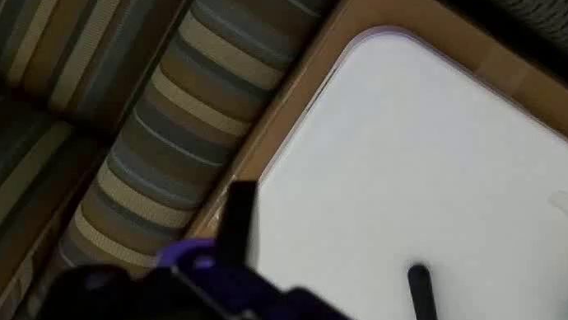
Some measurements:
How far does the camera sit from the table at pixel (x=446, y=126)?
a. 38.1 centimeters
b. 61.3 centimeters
b.
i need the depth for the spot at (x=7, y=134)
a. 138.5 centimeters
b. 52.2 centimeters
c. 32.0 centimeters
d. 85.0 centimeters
d.
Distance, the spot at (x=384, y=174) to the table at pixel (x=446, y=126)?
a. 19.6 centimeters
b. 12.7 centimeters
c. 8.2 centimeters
c.
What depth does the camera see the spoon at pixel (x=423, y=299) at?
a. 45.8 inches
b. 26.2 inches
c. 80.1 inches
b.
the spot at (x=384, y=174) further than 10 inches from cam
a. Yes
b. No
a.
